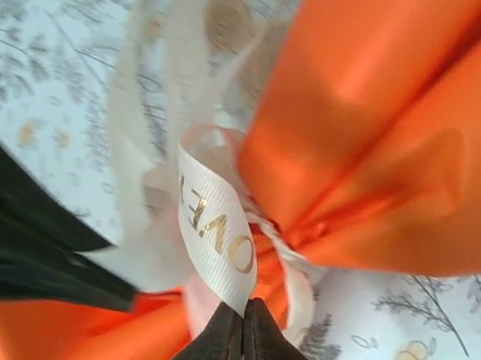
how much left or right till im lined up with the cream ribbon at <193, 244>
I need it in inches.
It comes to 0.5 in left.
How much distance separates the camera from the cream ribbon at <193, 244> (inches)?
The camera is 5.3 in from the cream ribbon at <193, 244>.
